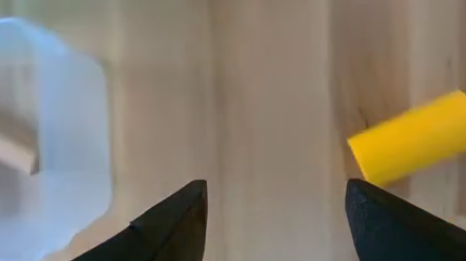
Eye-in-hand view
Query: How far left/right, up/down and in/out from the fingertips is the yellow block at pixel (x=438, y=129) in cm? Reply in plain English.
Result: Move the gripper 8.1cm right, 0.1cm up and 6.3cm forward.
